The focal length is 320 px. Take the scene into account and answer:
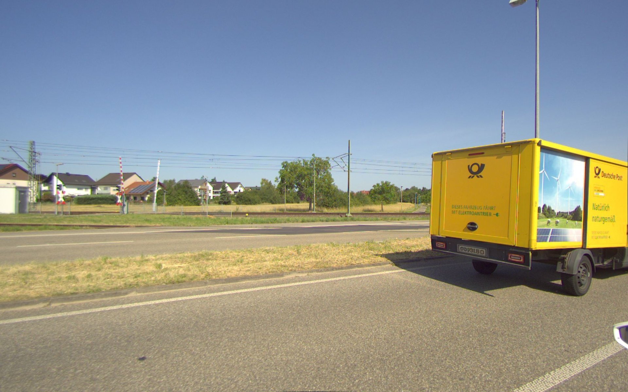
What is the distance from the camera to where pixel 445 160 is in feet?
14.4

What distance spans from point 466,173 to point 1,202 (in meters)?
38.4

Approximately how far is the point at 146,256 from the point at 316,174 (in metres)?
45.0

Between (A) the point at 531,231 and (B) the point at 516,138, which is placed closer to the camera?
(B) the point at 516,138

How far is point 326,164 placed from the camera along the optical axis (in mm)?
52389

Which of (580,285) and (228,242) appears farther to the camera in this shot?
(228,242)

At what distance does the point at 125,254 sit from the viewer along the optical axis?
7.75 meters

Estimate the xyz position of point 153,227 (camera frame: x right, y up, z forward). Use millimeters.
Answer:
(-8050, -1384, 15889)

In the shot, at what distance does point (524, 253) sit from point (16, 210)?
36.9 m

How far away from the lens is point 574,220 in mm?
5060

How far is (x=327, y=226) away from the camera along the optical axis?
1754 centimetres

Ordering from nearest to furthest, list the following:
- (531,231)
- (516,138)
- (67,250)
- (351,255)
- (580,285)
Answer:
(516,138) < (531,231) < (580,285) < (351,255) < (67,250)

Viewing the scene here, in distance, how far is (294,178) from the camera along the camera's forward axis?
54.7 metres

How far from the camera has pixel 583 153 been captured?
5.16 m

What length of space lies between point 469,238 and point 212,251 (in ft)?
21.4

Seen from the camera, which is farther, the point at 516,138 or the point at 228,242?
the point at 228,242

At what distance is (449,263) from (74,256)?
29.1 ft

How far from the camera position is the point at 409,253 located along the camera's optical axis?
4786 millimetres

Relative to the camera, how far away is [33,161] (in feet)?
135

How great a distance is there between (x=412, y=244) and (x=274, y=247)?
5053mm

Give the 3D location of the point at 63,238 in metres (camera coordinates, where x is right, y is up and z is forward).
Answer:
(-8.79, -1.36, 11.18)

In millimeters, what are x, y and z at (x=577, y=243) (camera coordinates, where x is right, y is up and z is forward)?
(4130, -692, 5090)

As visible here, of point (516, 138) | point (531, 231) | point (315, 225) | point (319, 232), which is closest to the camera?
point (516, 138)
